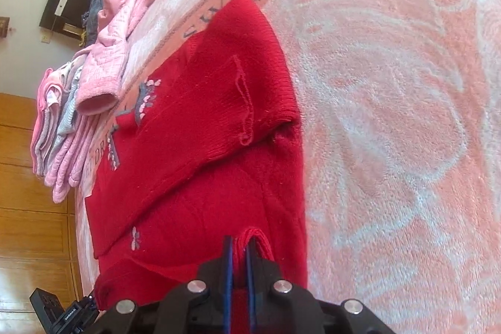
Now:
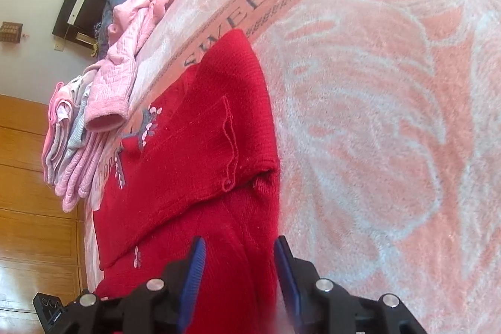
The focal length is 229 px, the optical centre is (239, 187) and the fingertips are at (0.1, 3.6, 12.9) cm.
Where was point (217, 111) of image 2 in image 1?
[227, 70]
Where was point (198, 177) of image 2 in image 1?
[209, 137]
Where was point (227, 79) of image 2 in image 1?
[237, 40]
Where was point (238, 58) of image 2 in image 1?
[249, 19]
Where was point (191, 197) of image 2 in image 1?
[202, 158]
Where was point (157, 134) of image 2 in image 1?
[157, 104]
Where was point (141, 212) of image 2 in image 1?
[140, 187]
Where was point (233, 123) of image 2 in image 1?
[246, 80]
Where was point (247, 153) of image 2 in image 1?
[265, 106]
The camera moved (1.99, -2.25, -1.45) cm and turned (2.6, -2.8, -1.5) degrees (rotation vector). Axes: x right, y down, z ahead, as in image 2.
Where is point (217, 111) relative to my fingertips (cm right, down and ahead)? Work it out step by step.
Same point in image 1: (227, 70)
Lens distortion: too large to triangulate
Depth by eye ≈ 18.7 cm
Right of the camera ≈ -1.9 cm
Down from the camera ≈ -6.4 cm
From the fingertips = (right, down, depth) − fingertips = (-1.9, -6.4, 18.7) − (0.1, 3.6, 12.9) = (-2.0, -10.0, 5.8) cm
Would the fingertips close on that exact spot? no
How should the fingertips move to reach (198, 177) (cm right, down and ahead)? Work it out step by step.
Same point in image 1: (209, 137)
Lens distortion: small
With the camera's turn undone = (209, 137) rotated by (-2.6, 2.8, 1.5) degrees = (222, 147)
Shift in y = 147 − 177 = -30 px
Pixels from centre = 147 − 187 = -40 px
Depth = (focal length × move down − pixels from centre × move ahead) ÷ shift = (229 × (-2.25) − (-40) × (-1.45)) ÷ (-30) = (-515.25 − 58) ÷ (-30) = -573.25 ÷ (-30) = 19.1 cm
Right of the camera = (x − centre x) × depth ÷ focal length = (198 − 239) × 19.1 ÷ 229 = -3.4 cm
Down from the camera = (y − centre y) × depth ÷ focal length = (177 − 187) × 19.1 ÷ 229 = -0.8 cm
From the fingertips = (right, down, depth) − fingertips = (-3.4, -0.8, 19.1) − (0.1, 3.6, 12.9) = (-3.5, -4.4, 6.2) cm
Would the fingertips close on that exact spot? no
